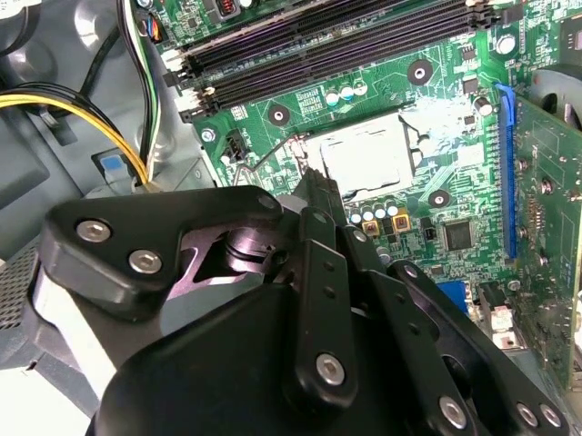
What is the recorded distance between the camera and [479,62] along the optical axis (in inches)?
6.79

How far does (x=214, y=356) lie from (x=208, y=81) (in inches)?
6.31

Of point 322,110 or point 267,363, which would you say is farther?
point 322,110

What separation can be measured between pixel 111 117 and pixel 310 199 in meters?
0.16

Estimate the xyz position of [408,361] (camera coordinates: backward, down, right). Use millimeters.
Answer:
(-73, 30, 24)

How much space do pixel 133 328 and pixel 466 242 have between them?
21.0 centimetres

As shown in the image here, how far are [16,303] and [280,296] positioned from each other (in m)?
0.13

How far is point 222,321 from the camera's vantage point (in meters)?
0.07

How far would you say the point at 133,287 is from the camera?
0.220 feet

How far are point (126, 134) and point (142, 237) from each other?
176 mm

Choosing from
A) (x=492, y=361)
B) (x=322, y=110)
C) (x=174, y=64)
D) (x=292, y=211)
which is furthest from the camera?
(x=322, y=110)

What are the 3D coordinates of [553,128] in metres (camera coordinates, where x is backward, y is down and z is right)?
(-0.137, -0.034, 0.102)

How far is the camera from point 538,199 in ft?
0.53

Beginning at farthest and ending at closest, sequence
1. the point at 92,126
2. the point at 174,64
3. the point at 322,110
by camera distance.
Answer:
the point at 92,126, the point at 322,110, the point at 174,64

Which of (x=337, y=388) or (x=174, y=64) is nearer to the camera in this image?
(x=337, y=388)

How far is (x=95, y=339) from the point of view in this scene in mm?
66

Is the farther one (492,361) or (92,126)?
(92,126)

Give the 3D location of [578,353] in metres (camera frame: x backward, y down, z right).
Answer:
(-0.172, 0.067, 0.140)

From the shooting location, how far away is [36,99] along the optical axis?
0.15 meters

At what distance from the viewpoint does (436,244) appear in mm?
232

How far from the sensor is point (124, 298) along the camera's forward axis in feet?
0.22

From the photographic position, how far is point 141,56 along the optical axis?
0.611 feet

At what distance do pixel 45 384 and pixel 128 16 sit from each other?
0.527 feet
